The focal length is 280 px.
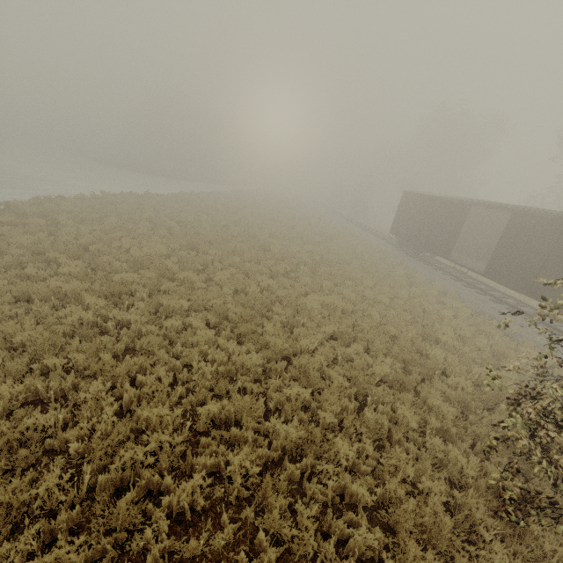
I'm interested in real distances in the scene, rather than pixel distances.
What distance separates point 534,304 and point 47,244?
88.4ft

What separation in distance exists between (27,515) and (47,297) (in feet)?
20.0

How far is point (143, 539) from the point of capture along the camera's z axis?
3.65 meters

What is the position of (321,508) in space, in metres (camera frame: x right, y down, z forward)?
(0.64, 3.64, 4.50)

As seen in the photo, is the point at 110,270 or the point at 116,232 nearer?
the point at 110,270

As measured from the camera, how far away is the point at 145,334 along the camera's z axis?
24.8ft

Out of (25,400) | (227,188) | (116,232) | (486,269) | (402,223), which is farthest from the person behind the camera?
(227,188)

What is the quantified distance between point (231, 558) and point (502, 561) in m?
3.69

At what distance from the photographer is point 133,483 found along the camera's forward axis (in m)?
4.35

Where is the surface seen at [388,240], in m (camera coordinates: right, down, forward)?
(10.33, -3.95, 27.20)

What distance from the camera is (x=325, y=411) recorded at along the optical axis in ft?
20.2

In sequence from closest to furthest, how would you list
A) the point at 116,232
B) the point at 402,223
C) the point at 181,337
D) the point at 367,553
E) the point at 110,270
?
the point at 367,553 < the point at 181,337 < the point at 110,270 < the point at 116,232 < the point at 402,223

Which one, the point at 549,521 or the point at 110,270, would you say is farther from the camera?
the point at 110,270

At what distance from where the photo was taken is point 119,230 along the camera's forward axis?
49.2 feet

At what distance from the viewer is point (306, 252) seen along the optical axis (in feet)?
60.2

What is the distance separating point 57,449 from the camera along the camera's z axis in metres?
4.53

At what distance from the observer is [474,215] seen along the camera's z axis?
67.3 feet

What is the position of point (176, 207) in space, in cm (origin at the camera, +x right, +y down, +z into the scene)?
(-887, -627, 2375)

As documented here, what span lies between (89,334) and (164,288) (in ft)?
9.61

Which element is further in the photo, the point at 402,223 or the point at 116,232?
the point at 402,223

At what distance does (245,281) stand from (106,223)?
366 inches
